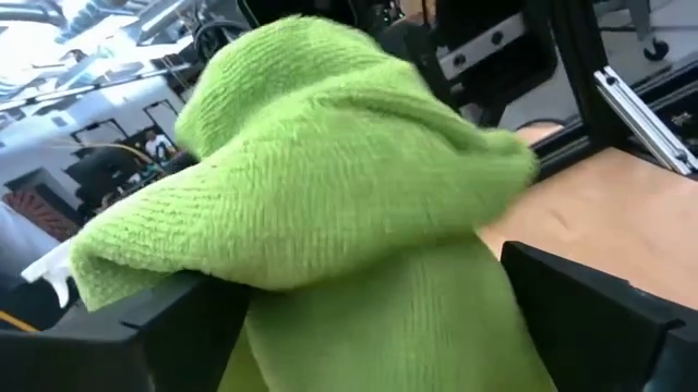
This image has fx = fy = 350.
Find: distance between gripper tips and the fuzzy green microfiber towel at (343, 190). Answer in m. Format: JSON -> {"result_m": 0.042}
